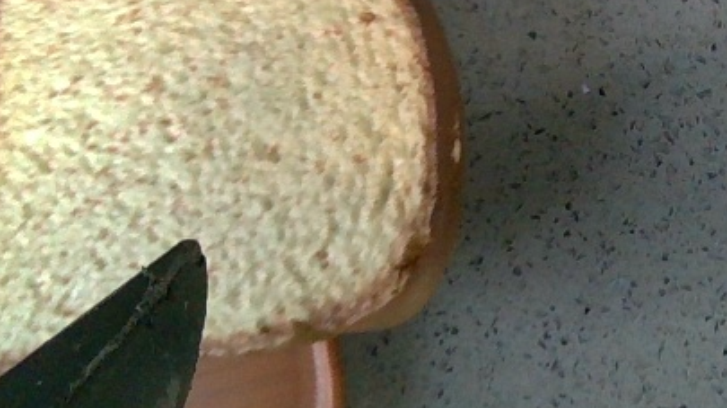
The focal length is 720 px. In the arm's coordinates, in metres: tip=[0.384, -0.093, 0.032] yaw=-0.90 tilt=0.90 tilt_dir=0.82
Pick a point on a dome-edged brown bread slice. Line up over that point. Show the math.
Dome-edged brown bread slice: pixel (246, 94)
Where the gripper would land: (539, 316)
Gap right in the image ≈ -0.069 m
Gap up in the image ≈ 0.051 m
Image right, in the arm's axes = (cos(yaw), sin(yaw)) = (cos(-0.90), sin(-0.90)) = (0.622, -0.783)
Image up, in the arm's axes = (-sin(yaw), cos(yaw)) = (0.783, 0.622)
Move = gap right × image right + gap up × image up = -0.069 × (0.622, -0.783) + 0.051 × (0.783, 0.622) = (-0.003, 0.086) m
Target = tip + move = (0.384, -0.093) + (-0.003, 0.086) = (0.381, -0.007) m
Distance to move = √((-0.003)² + 0.086²) = 0.086 m
Lined up before the move (within 0.02 m)? 0.086 ≥ 0.02, so no
